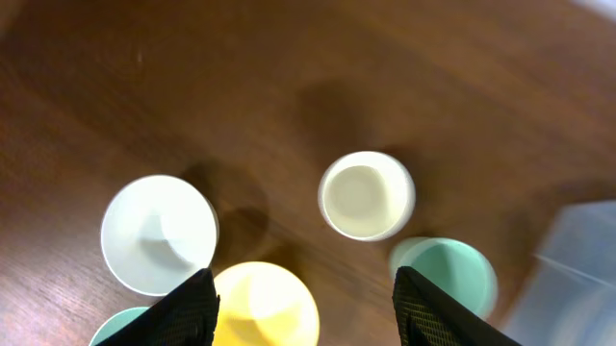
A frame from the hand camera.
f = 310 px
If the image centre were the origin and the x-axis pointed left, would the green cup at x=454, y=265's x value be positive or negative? negative
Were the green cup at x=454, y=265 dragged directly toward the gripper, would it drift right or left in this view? left
